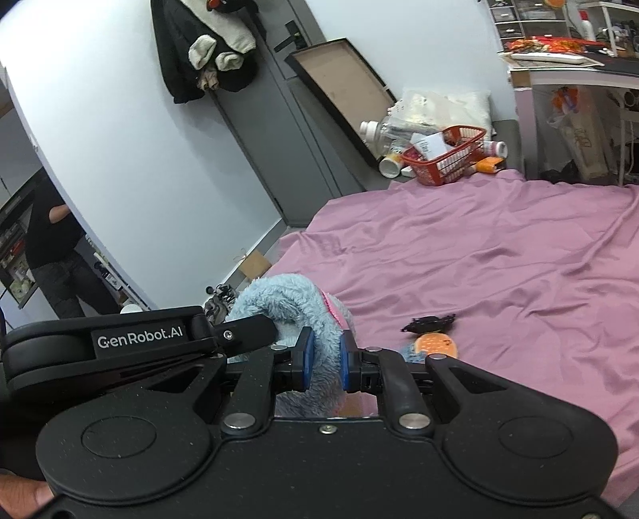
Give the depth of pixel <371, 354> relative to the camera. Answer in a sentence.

The camera is 9.9 centimeters from pixel <371, 354>.

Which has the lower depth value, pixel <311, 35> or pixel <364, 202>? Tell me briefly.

Pixel <364, 202>.

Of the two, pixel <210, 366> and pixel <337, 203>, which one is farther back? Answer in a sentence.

The more distant is pixel <337, 203>.

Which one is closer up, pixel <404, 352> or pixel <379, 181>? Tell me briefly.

Pixel <404, 352>, I think.

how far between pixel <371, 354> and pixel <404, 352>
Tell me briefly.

~25.2 centimeters

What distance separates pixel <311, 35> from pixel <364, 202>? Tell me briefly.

78.6 centimeters

